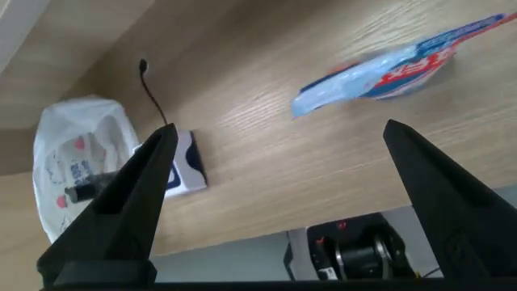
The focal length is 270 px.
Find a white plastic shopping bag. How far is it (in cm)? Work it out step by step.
Position in the image: (85, 142)
Edge pixels: (35, 191), (115, 102)
Size in the image = sqrt((115 - 35)^2 + (191 - 102)^2) = 120 px
Actual size: about 22.1 cm
Depth = focal length * actual size / size in the image = 270 * 22.1 / 120 = 49.7 cm
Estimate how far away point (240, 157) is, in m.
0.42
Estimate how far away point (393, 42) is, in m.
0.31
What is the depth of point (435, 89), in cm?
29.5
